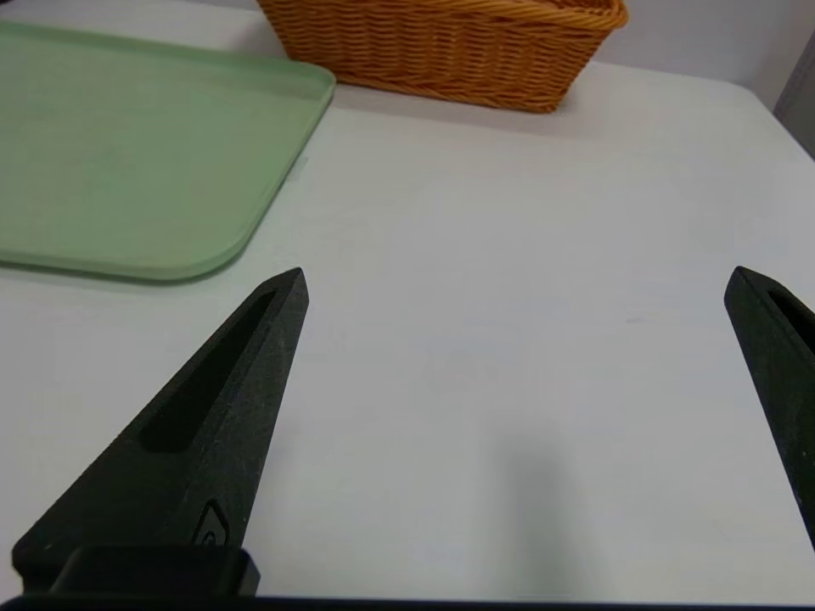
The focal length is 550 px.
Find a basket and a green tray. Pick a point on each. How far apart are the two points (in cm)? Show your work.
Basket: pixel (498, 53), depth ≈ 41.2 cm
Green tray: pixel (109, 145), depth ≈ 32.9 cm
Difference in the image plane ≈ 25.6 cm
Depth difference = 41.2 − 32.9 = 8.3 cm
Distance = √(difference in the image plane² + depth difference²) = √(25.6² + 8.3²) = 26.9 cm
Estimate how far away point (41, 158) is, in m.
0.311
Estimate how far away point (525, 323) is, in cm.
26.6
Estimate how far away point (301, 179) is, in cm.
33.4
